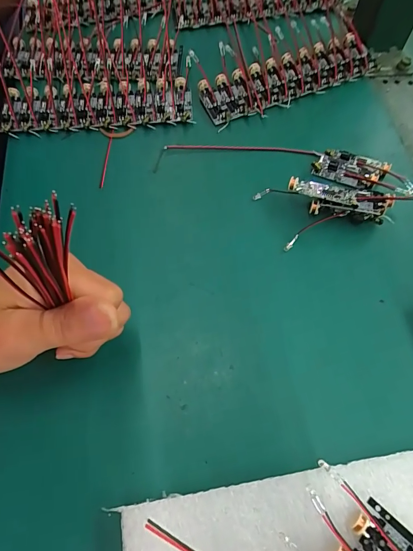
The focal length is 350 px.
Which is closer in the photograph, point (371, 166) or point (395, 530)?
point (395, 530)

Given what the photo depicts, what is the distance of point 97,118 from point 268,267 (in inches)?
7.22

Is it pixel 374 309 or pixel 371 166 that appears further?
pixel 371 166

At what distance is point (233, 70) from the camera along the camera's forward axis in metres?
0.299

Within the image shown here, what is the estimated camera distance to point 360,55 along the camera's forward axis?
315 millimetres

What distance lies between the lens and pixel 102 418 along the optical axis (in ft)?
0.628

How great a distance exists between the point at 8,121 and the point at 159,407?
258mm

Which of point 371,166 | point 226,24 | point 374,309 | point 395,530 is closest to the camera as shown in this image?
point 395,530

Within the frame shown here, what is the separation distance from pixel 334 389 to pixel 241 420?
57mm

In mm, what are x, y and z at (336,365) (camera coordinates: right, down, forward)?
(76, 53, 206)

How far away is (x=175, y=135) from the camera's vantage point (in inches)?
11.06

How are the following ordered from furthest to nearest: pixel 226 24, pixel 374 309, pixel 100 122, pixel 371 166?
1. pixel 226 24
2. pixel 100 122
3. pixel 371 166
4. pixel 374 309

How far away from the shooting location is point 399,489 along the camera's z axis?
16.6cm

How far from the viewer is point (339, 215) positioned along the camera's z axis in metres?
0.239

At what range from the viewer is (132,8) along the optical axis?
14.16 inches

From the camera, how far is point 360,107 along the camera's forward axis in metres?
0.297

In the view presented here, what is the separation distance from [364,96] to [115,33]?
23.1 centimetres

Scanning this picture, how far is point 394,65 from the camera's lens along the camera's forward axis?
1.056ft

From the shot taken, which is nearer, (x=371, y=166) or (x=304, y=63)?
(x=371, y=166)

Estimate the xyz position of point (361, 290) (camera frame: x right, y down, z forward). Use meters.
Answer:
(0.098, 0.010, 0.224)

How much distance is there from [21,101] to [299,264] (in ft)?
0.855

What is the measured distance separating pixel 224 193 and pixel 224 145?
0.047 metres

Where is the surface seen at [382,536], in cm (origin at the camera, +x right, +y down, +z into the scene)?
(7.8, 11.5, 15.3)
